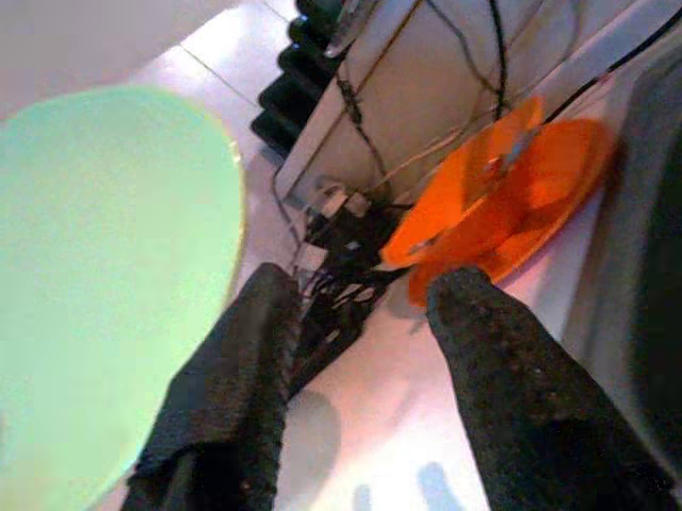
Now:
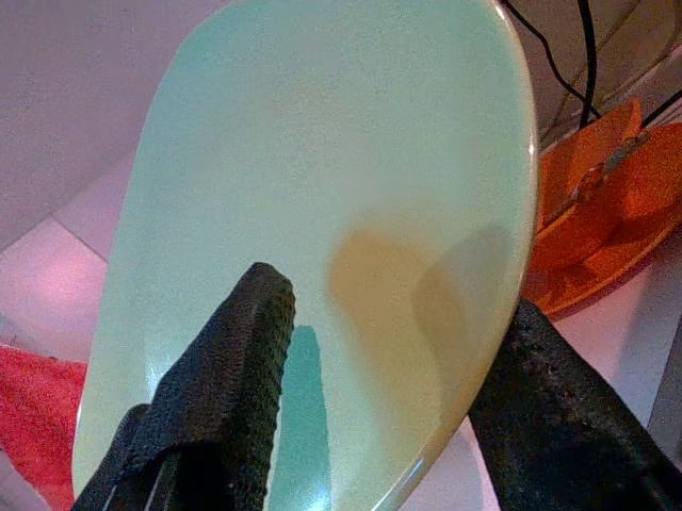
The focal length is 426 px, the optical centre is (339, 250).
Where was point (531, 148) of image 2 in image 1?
moved
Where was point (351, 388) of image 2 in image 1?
hidden
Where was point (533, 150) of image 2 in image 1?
moved
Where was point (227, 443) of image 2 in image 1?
on the gripper
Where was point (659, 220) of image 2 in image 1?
[557, 210]
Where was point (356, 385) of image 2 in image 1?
hidden
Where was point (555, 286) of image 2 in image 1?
hidden
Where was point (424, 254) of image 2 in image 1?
moved
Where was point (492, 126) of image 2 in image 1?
moved
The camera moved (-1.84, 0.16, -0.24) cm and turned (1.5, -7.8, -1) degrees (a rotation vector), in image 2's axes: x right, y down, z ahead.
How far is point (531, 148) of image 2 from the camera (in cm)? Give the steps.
Same point in image 1: it moved, so can't triangulate
Estimated depth ≈ 7.9 cm
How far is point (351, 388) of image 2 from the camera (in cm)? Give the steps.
Same point in image 1: hidden, so can't triangulate
Estimated depth ≈ 11.2 cm
